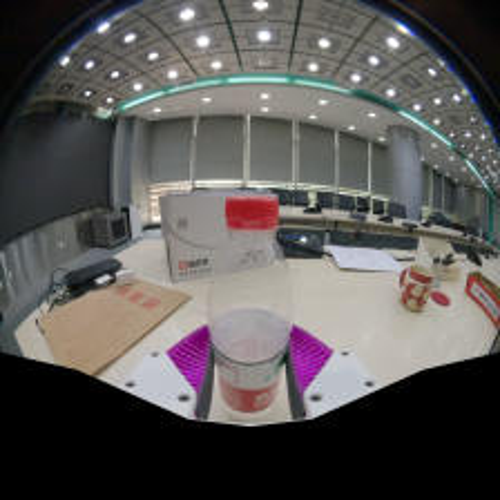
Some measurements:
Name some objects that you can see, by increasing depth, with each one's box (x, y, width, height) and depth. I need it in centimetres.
white power adapter: [94, 275, 18, 13], 40.6 cm
white power adapter: [116, 268, 20, 18], 42.9 cm
white cardboard box: [158, 190, 114, 93], 45.4 cm
white paper sheet: [328, 246, 74, 26], 64.1 cm
black office chair: [388, 203, 18, 16], 284.9 cm
black office chair: [270, 188, 22, 17], 468.2 cm
black office chair: [317, 192, 16, 18], 486.0 cm
black office chair: [292, 190, 18, 18], 489.0 cm
black office chair: [337, 194, 18, 18], 497.4 cm
black office chair: [357, 196, 14, 16], 508.2 cm
black office chair: [373, 199, 13, 18], 525.7 cm

